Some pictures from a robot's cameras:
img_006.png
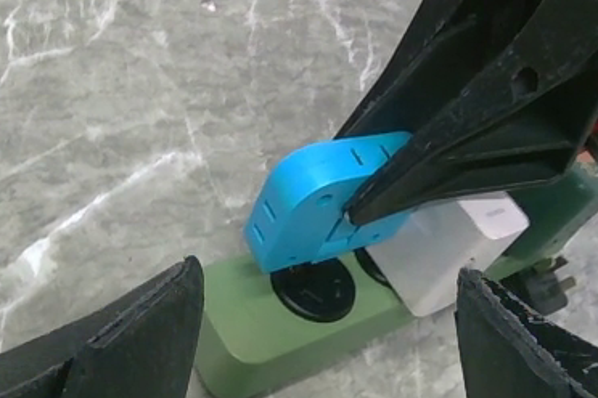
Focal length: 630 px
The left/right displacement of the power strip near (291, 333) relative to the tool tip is 0.02 m left.
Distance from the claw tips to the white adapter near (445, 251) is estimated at 0.10 m.
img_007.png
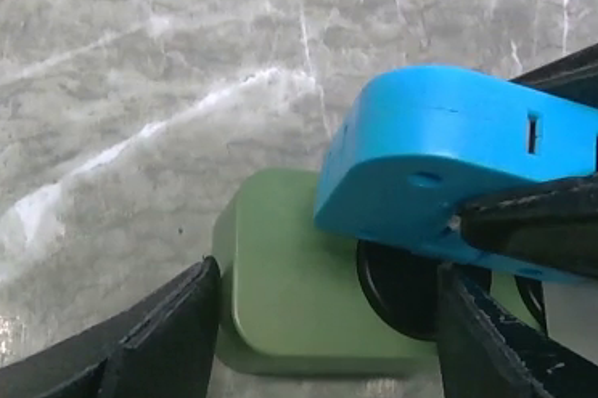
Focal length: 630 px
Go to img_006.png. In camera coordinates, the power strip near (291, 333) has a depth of 0.24 m.
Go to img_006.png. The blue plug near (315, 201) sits 0.06 m from the gripper's fingertips.
